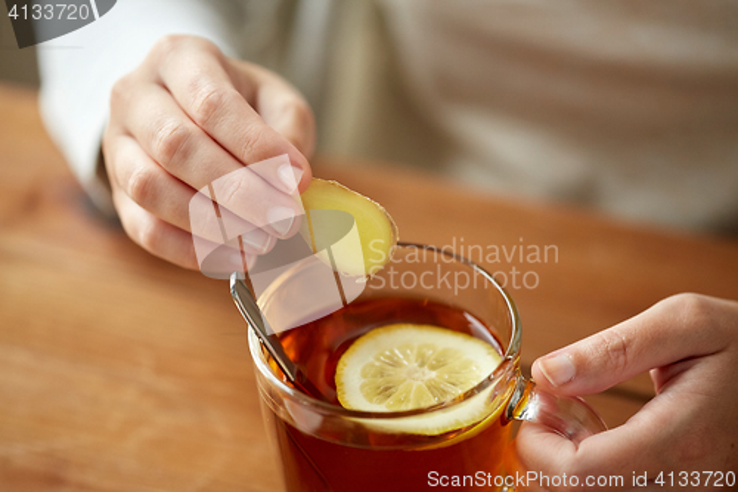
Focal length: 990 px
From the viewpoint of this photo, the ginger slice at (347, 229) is 29.9 centimeters away.
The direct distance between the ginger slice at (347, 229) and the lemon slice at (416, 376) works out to 5.7 centimeters.
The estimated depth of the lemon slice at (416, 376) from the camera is 32.2 centimeters.
